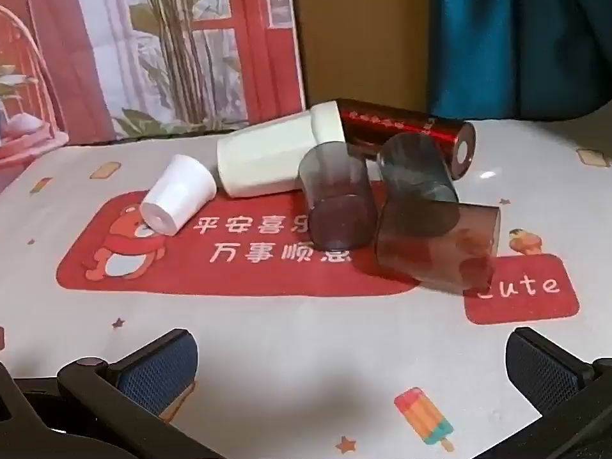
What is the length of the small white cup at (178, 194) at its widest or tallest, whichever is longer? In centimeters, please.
About 8.4 centimeters.
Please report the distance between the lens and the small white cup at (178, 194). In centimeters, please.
About 44.7 centimeters.
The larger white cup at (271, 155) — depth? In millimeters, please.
About 474 millimeters.
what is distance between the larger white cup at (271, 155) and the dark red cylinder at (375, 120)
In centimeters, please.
About 13.2 centimeters.
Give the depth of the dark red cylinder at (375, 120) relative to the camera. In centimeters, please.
About 53.6 centimeters.
